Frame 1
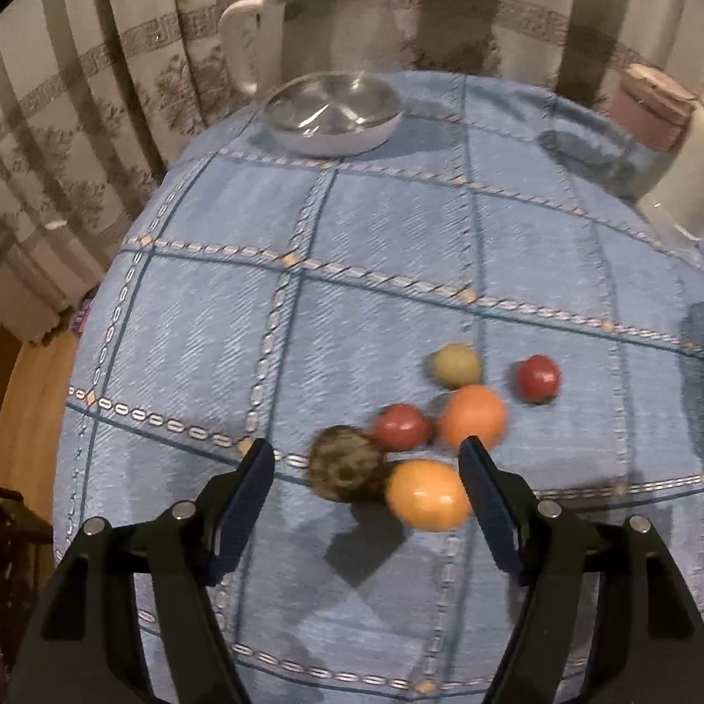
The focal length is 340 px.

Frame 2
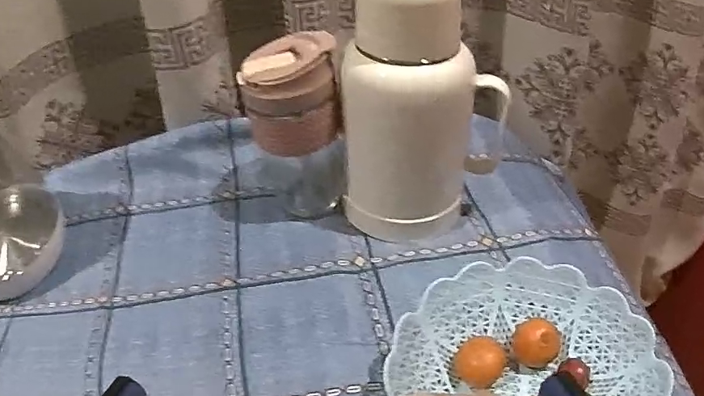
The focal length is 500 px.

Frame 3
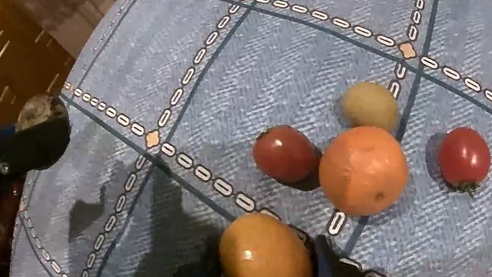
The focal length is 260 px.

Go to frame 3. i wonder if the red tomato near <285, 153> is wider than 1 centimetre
Yes

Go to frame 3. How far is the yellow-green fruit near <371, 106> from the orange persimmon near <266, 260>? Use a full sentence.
As the crow flies, the yellow-green fruit near <371, 106> to the orange persimmon near <266, 260> is 8.4 centimetres.

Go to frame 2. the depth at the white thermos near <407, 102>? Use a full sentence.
From the look of it, the white thermos near <407, 102> is 38.4 centimetres from the camera.

